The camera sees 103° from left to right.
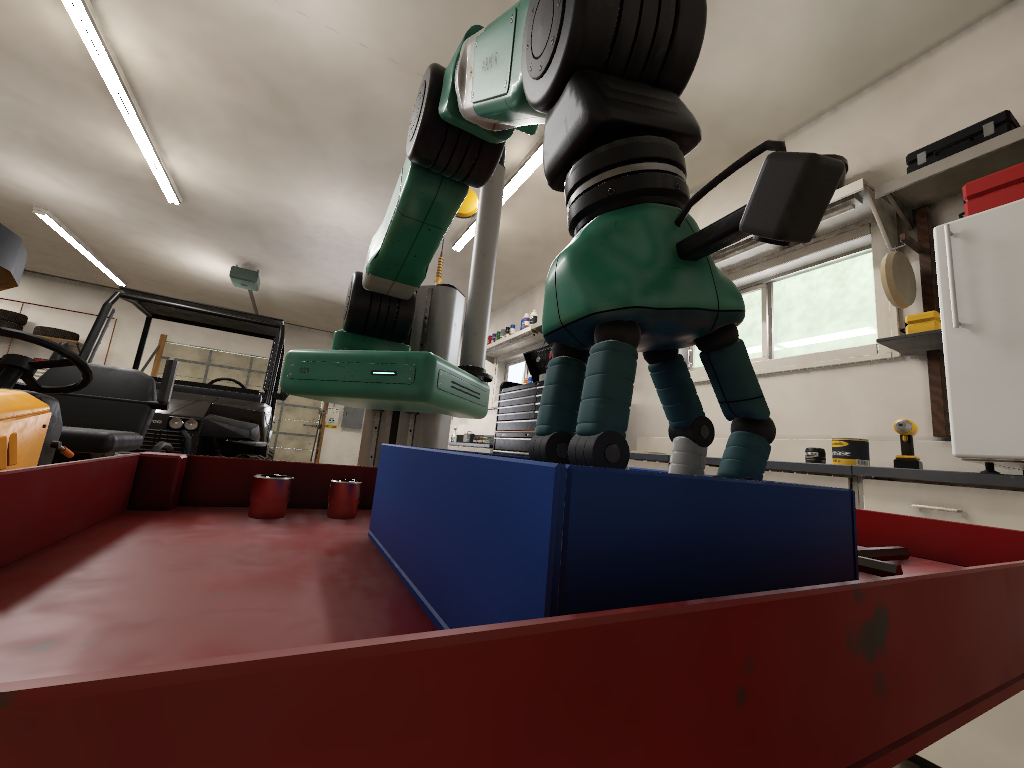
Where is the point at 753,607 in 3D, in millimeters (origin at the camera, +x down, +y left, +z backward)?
(51, -55, -93)

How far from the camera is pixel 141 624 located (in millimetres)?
144

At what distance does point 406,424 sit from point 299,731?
0.814 m

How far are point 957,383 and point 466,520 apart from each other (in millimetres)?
1753

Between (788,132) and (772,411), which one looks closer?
(772,411)

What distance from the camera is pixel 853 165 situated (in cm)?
218.0

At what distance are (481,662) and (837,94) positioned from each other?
3.247m

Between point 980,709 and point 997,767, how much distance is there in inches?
69.11

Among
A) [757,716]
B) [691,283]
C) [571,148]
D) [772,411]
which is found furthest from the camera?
[772,411]

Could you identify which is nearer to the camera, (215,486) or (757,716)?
(757,716)

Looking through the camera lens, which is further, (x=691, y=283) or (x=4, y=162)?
(x=4, y=162)

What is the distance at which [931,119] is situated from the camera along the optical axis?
1920 millimetres

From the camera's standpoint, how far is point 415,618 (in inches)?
6.73

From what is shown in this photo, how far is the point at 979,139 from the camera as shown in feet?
5.257

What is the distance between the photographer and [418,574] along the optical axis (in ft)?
0.626

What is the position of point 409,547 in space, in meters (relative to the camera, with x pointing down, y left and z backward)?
(0.084, 0.053, -0.210)

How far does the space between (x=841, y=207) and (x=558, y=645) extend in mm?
2620

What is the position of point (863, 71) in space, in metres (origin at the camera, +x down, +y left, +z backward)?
(-1.604, -1.805, -2.096)

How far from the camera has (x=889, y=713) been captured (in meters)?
0.117

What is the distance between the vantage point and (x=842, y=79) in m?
2.148

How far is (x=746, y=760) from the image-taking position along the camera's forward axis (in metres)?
0.087

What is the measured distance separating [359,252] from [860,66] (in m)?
4.364

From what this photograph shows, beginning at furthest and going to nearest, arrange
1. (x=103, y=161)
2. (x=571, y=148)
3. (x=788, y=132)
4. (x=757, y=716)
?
(x=103, y=161), (x=788, y=132), (x=571, y=148), (x=757, y=716)
